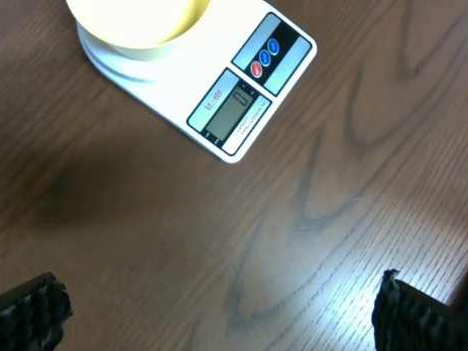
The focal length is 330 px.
how far up or down should you move the gripper, in its own frame, to line up on the display near x=237, y=104 (centimetres)? Answer: up by 0.1
does the white scale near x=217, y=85 fall within 20 cm of gripper tips
Yes or no? Answer: No
Where's the display near x=237, y=104 relative to the claw, left or right? Answer: right
Would the display near x=237, y=104 remain out ahead of the end effector after it moves 20 cm forward? Yes or no? Answer: Yes
